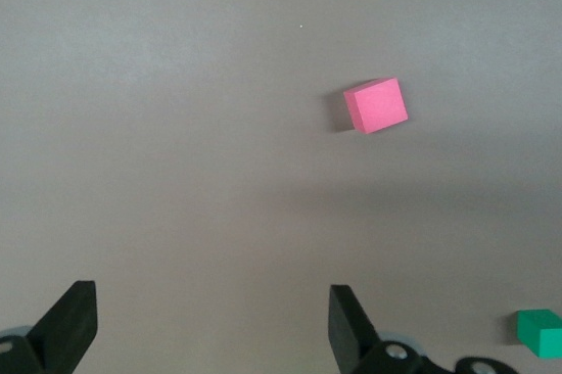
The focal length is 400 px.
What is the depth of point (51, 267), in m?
0.65
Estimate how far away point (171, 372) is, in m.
0.68
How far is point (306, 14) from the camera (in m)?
0.57
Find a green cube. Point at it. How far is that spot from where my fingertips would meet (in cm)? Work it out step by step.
Where the fingertips would meet: pixel (213, 306), depth ~ 16.4 cm
Green cube: pixel (540, 325), depth ~ 60.2 cm
Ahead = object depth - fingertip depth = 60.2 - 16.4 = 43.8 cm
Right of the fingertips ~ 47.3 cm
Down from the fingertips ~ 19.6 cm
Distance = sqrt(ahead**2 + right**2 + down**2) = sqrt(43.8**2 + 47.3**2 + 19.6**2) = 67.4 cm
